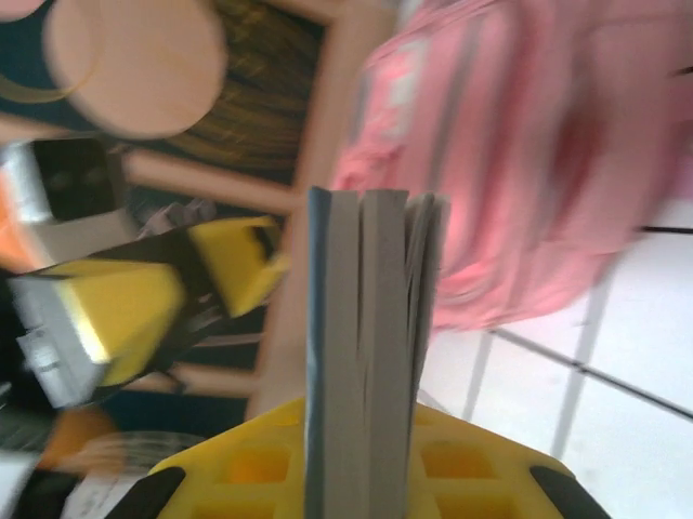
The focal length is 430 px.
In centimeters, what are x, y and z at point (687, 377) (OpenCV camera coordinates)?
(18.7, 6.3, 23.3)

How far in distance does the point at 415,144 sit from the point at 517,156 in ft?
0.449

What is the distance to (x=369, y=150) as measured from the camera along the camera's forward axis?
20.27 inches

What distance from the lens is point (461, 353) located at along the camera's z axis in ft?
1.378

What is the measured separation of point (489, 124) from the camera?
0.989 feet

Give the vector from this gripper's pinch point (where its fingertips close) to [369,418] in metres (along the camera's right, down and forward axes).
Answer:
(0.001, -0.014, -0.037)

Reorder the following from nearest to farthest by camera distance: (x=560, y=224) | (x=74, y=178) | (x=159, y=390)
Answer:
1. (x=74, y=178)
2. (x=560, y=224)
3. (x=159, y=390)

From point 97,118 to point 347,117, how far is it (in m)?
0.412

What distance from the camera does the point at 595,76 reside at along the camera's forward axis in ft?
0.812

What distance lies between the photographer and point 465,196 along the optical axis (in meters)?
0.317

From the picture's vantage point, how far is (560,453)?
297 millimetres

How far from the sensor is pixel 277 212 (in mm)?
771

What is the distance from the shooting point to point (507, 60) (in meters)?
0.303

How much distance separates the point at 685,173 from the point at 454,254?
0.150 meters

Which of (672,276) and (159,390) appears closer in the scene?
(672,276)

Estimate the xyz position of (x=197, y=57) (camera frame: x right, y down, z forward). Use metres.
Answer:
(-0.245, -0.341, 0.701)

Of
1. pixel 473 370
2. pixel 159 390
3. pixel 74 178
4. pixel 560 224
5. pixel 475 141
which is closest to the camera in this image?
pixel 74 178

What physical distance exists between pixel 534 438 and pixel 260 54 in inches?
27.67

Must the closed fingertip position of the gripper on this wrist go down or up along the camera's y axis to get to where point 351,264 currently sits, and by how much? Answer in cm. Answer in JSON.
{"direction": "up", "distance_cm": 3.4}

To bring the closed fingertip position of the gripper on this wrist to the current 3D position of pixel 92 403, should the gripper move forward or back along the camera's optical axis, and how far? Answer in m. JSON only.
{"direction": "forward", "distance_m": 0.076}

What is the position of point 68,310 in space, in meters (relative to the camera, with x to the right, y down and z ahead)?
(-0.100, 0.017, 0.153)

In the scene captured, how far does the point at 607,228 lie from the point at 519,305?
8.5 centimetres

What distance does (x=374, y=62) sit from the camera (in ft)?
1.774

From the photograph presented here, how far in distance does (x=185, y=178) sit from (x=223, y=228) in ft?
1.783

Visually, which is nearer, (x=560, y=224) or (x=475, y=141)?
(x=560, y=224)

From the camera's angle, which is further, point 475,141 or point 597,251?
point 475,141

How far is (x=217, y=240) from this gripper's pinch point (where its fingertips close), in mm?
162
